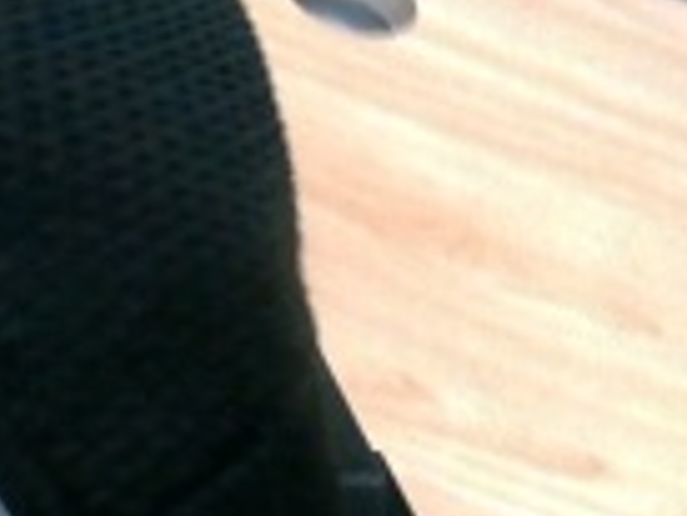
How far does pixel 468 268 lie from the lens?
332 millimetres

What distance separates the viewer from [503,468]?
0.285 m

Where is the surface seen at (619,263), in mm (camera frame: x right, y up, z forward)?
(80, -3, 355)

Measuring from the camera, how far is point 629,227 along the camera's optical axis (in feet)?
1.208

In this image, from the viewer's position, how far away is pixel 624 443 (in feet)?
0.999

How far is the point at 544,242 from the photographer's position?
350 mm

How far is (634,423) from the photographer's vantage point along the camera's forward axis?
311mm

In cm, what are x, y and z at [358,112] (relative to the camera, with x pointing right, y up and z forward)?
(0.3, 4.6, 36.4)

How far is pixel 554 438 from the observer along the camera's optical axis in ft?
0.976

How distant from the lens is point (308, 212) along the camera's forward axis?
324mm

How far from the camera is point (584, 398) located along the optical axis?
311 millimetres

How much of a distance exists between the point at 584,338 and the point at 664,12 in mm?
192

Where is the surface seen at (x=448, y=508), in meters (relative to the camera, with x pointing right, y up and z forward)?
(0.024, -0.060, 0.269)
